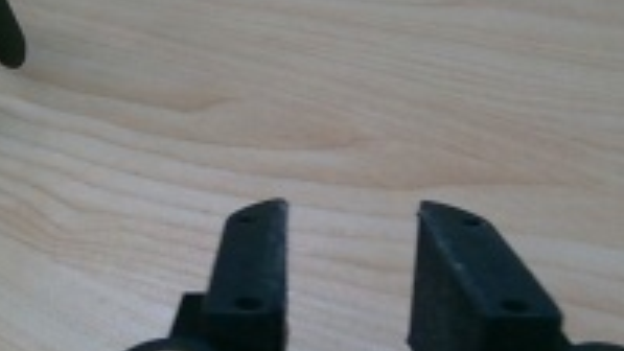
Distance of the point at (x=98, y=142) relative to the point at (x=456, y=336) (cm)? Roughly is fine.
Just about 16 centimetres.
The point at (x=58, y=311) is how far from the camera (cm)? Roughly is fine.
That's 17 centimetres.
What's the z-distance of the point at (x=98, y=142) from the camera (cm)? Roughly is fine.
That's 22 centimetres.
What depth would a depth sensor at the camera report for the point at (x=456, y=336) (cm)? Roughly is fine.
About 8 centimetres.
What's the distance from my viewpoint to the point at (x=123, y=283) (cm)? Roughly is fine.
Estimated at 17 centimetres.
